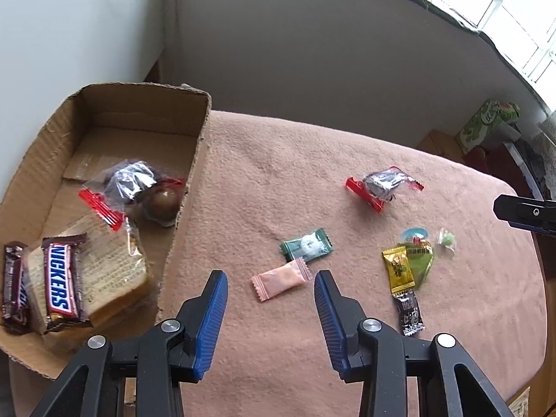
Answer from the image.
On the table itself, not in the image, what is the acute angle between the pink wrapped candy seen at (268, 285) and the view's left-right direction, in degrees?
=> About 26 degrees.
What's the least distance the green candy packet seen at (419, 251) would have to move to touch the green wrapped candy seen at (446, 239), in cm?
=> About 4 cm.
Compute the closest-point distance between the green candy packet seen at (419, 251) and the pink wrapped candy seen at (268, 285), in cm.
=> About 11 cm.
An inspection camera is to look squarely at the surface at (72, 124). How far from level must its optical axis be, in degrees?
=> About 8 degrees.
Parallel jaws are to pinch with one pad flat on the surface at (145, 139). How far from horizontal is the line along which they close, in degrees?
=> About 89 degrees.
